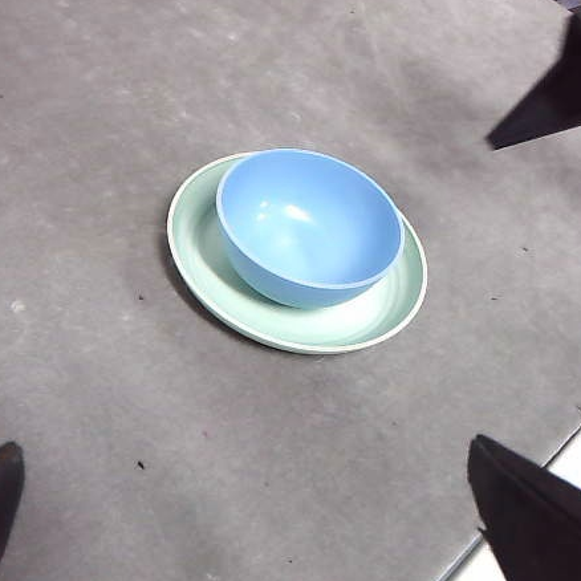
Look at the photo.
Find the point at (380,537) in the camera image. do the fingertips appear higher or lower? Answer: higher
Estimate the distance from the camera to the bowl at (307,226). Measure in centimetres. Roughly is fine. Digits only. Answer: 48
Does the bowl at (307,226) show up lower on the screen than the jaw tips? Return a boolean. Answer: false
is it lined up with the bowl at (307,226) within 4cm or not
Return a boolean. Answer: false
